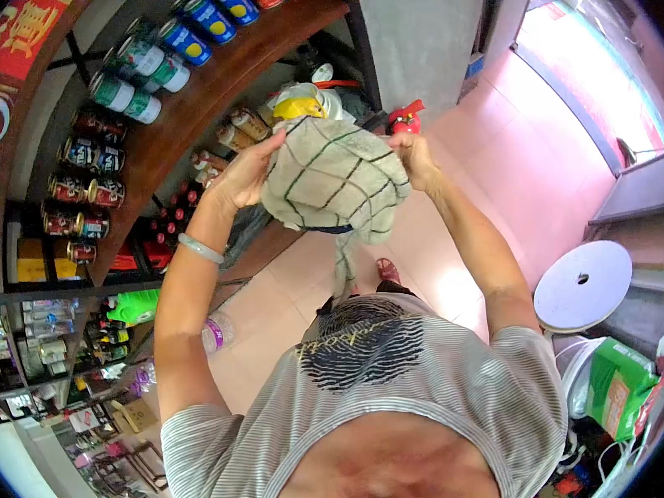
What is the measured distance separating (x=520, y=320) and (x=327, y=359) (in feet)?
0.767

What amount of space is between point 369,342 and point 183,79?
0.606m

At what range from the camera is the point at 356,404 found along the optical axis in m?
0.197

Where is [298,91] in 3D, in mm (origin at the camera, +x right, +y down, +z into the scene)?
(-97, -481, 668)

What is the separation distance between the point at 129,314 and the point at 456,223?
1.307m

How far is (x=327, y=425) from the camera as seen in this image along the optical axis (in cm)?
18.1

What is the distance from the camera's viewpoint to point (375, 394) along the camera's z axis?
20.3 cm

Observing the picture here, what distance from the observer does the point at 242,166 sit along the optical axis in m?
0.279

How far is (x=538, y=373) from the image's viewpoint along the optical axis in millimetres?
157

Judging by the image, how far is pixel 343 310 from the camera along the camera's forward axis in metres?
0.445

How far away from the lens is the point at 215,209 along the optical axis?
0.291 metres

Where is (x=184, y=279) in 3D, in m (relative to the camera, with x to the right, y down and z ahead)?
(-0.177, 0.038, 0.270)

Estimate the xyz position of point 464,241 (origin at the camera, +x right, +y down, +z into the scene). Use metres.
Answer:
(0.190, -0.010, 0.332)

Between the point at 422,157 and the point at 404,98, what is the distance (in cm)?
68.2

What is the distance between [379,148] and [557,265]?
4.882 feet

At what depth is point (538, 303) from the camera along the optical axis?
982 millimetres

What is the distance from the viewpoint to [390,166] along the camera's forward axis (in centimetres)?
33.0
